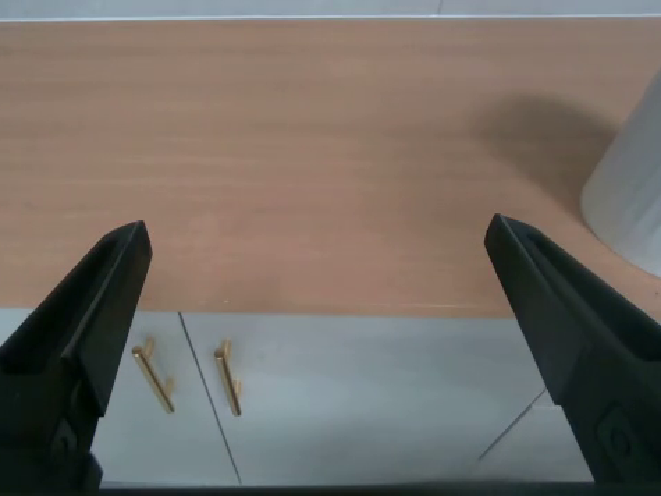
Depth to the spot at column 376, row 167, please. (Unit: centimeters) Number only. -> 53
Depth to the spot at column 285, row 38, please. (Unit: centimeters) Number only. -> 75
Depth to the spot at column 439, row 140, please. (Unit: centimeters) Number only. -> 58
